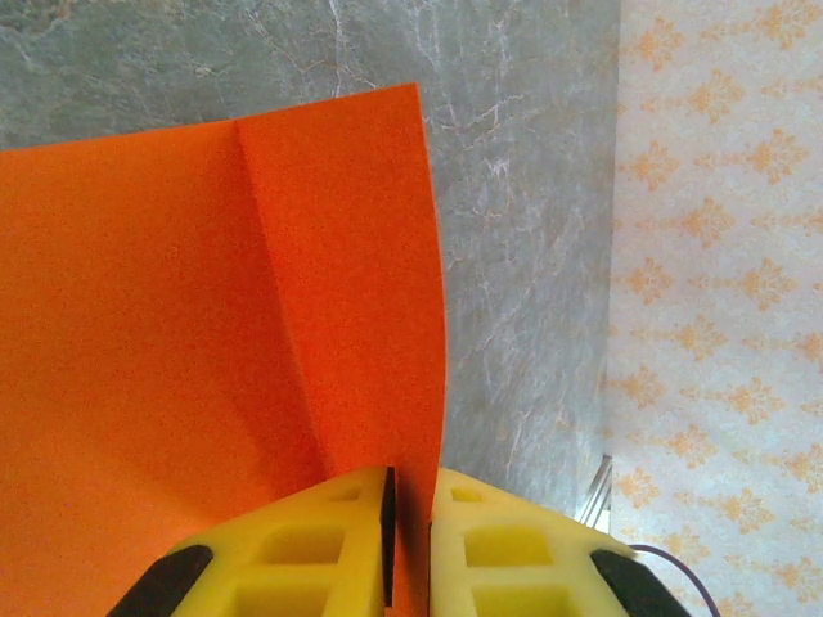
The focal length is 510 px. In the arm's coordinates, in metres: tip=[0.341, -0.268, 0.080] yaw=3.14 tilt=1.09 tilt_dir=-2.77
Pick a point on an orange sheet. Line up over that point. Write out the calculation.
Orange sheet: at (193, 321)
Where the gripper would land: (201, 440)
Gap right in the image: about -0.001 m
Gap up in the image: about 0.029 m
Image right, in the arm's axes = (cos(yaw), sin(yaw)) = (cos(3.14), sin(3.14)) = (-1.000, 0.002)
Image up, in the arm's axes = (-sin(yaw), cos(yaw)) = (-0.002, -1.000)
Move = gap right * image right + gap up * image up = -0.001 * (-1.000, 0.002) + 0.029 * (-0.002, -1.000) = (0.001, -0.029) m
New position = tip + move = (0.341, -0.268) + (0.001, -0.029) = (0.342, -0.297) m
Distance to move = sqrt(0.001^2 + (-0.029)^2) = 0.029 m
Lined up to begin with (within 0.02 m)? 0.029 >= 0.02, so no
